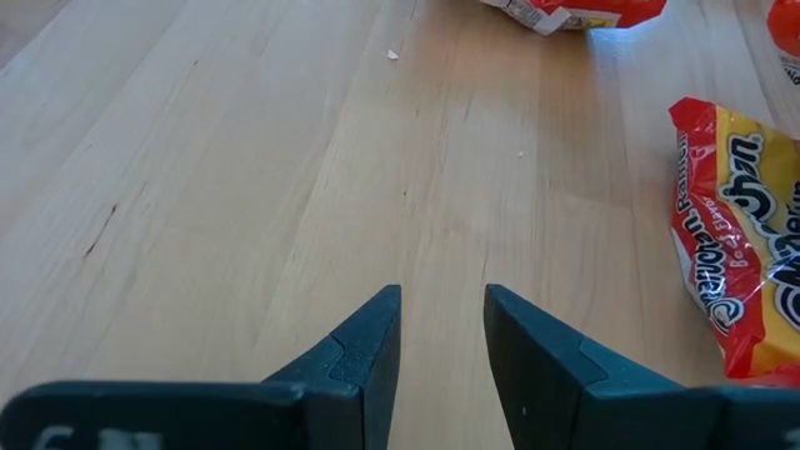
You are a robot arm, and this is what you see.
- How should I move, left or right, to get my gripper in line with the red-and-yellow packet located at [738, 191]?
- Right
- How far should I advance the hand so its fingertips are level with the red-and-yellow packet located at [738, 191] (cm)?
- Roughly 6.4 centimetres
